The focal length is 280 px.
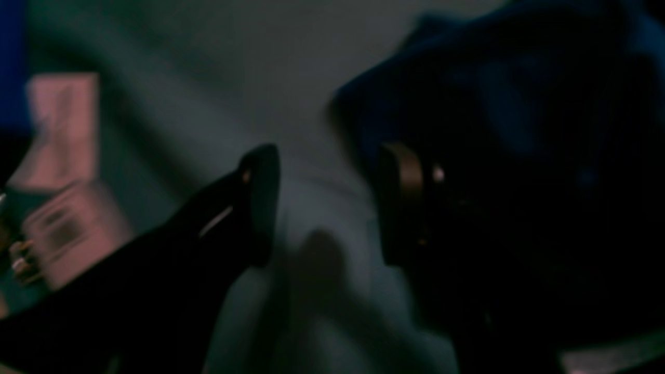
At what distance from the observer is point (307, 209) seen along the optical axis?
15.5 cm

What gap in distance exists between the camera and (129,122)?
0.536 ft

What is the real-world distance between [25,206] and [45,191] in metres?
0.018

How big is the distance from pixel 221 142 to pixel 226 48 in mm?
54

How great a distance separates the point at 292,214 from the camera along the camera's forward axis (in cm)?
15.6

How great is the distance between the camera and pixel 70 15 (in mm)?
167

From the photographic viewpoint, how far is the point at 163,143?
0.162 meters

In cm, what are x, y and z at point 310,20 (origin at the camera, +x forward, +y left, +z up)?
(15.7, 1.5, 9.4)

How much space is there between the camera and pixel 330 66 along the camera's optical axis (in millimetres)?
155

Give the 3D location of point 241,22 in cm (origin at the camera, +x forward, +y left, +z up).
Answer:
(15.9, 5.5, 9.5)

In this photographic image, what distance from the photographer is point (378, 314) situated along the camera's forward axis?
5.95 inches

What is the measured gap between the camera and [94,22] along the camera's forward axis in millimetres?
165

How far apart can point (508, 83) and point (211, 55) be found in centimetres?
16.3

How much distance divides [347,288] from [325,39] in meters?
0.137

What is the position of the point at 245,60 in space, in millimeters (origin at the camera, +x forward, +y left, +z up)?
(159, 52, 73)

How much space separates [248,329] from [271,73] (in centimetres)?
14.4

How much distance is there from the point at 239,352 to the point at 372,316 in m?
0.078

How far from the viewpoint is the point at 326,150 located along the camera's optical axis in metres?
0.155
